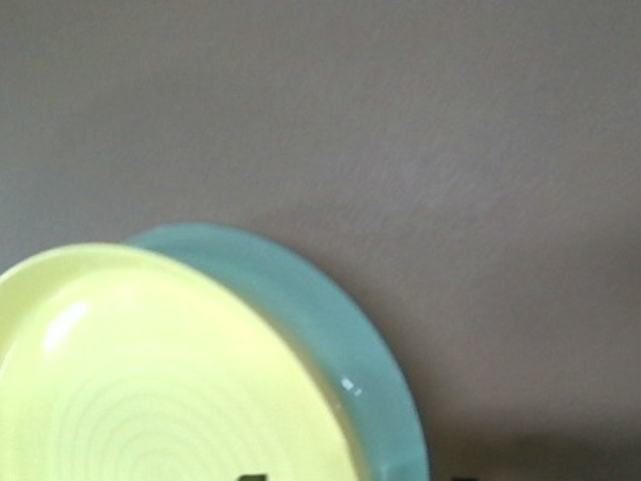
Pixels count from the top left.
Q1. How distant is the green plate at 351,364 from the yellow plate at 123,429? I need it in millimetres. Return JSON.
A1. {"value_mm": 100}

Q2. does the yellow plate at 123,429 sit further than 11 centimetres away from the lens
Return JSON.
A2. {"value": true}

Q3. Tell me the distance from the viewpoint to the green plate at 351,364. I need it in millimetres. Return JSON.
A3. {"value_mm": 214}

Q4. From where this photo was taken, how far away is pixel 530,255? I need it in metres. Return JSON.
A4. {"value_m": 0.191}

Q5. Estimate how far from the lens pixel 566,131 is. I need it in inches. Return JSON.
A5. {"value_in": 7.3}

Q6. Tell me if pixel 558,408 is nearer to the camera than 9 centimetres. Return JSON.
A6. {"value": false}

